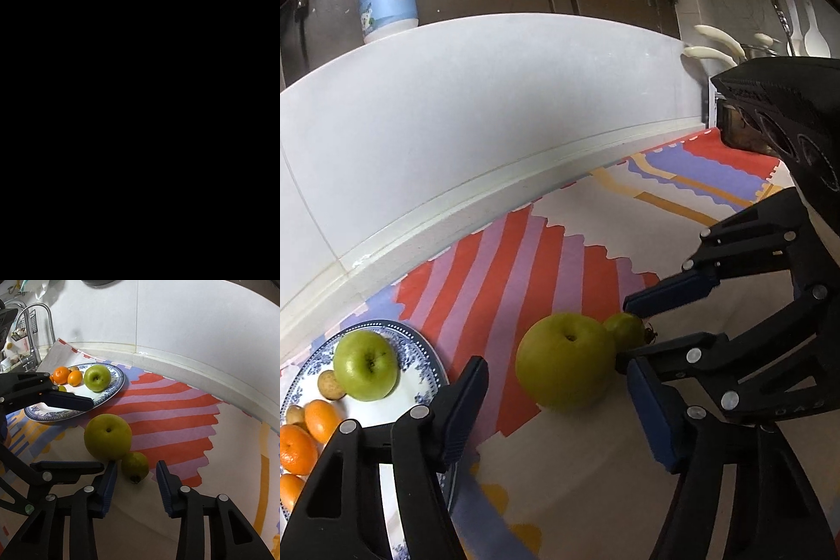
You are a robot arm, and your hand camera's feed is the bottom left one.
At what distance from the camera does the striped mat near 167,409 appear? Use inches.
8.0

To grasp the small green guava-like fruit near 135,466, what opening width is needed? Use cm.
2.7

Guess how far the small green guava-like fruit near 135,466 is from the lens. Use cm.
11.5

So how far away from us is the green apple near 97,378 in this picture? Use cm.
20.6

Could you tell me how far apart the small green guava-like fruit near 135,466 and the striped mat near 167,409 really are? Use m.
0.119

